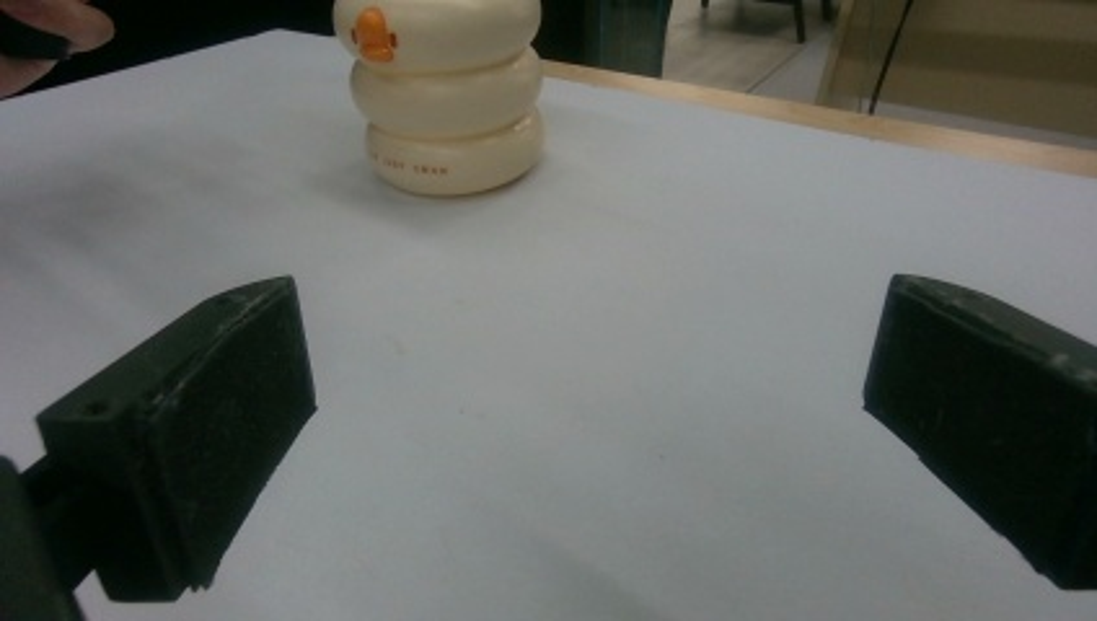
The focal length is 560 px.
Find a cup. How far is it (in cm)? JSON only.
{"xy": [446, 99], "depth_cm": 26.8}
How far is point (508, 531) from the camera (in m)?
0.157
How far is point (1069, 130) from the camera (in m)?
1.186
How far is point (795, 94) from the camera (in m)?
2.328
